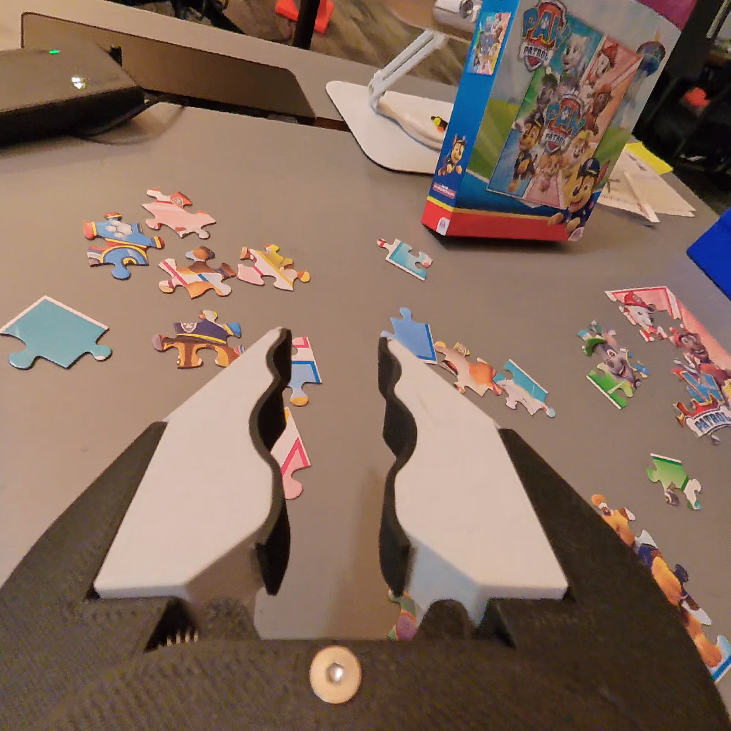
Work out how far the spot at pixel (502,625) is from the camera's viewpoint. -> About 6.0 centimeters.
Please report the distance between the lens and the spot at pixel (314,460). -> About 23.6 centimeters.
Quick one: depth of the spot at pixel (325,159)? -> About 42.2 centimeters.
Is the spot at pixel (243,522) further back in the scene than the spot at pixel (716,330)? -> No.
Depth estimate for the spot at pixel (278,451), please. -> About 23.0 centimeters.
